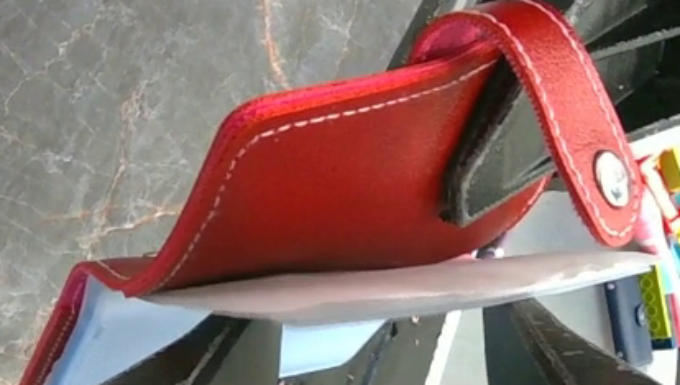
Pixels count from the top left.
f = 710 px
(1) Find which of the point at <7, 40> and the point at <306, 2> lies farther from the camera.
Solution: The farther one is the point at <306, 2>.
(2) The point at <592, 86>: less than 1.8 in from camera? (Y/N)
Solution: N
(3) what depth is the point at <150, 229> at
Solution: 13.8 in, roughly.
(4) Measure the straight-line distance from the point at <69, 134> to the point at <7, 40>.
Solution: Roughly 1.8 in.
(5) is the point at <69, 134> further away than 10 in from cam
(Y/N)
Solution: Y
(6) Give the depth of the point at <275, 347> relative to the camera.
Solution: 5.2 in, roughly.
(7) How far is the point at <9, 43> from me, looking through this camera?
Solution: I'd say 12.3 in.
